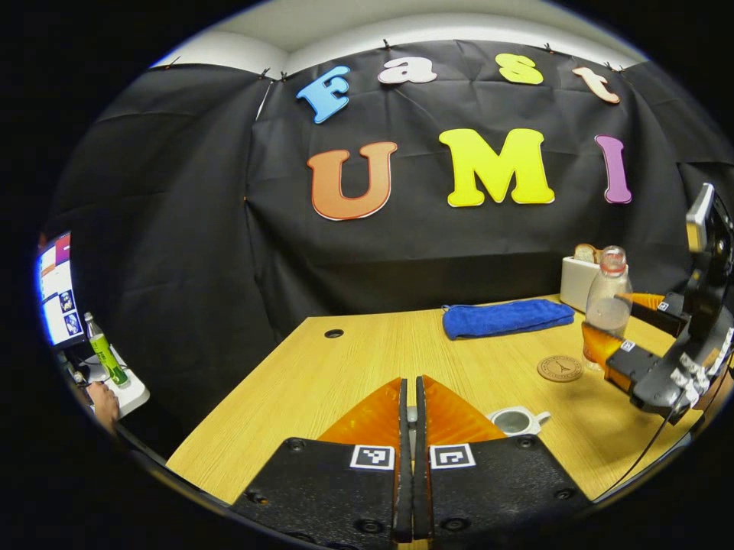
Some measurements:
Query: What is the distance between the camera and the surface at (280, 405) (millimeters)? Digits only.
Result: 339
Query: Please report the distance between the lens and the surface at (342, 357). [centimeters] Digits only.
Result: 50.8
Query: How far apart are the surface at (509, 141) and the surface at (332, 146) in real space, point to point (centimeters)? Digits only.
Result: 59.0
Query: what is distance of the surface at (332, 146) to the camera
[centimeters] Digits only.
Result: 74.6
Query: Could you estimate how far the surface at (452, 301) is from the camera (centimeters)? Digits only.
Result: 71.8
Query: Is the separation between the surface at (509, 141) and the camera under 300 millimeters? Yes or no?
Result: No.
